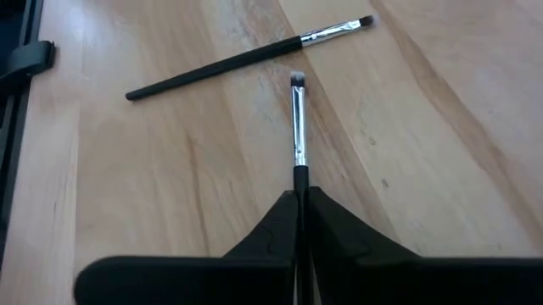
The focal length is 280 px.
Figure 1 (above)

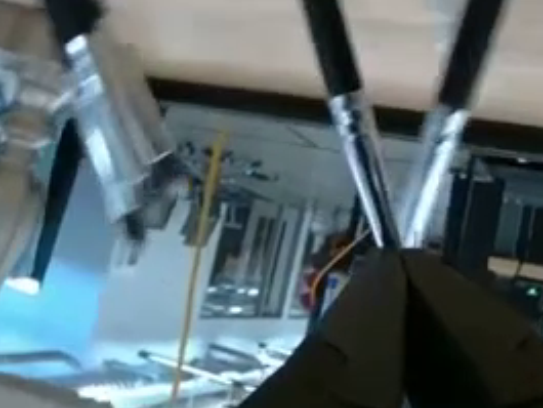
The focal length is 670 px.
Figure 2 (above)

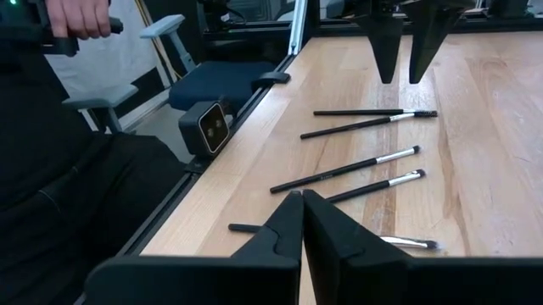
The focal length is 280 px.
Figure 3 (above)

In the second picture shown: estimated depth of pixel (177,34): 17 inches
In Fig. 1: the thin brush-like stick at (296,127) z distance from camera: 5 inches
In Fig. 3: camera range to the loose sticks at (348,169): 10 inches
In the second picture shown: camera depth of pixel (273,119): 21 inches
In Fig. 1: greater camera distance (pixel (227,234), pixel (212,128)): pixel (212,128)
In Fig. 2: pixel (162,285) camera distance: 261 inches
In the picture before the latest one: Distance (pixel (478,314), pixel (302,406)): 1 inch
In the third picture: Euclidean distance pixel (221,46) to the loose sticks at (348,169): 49 inches
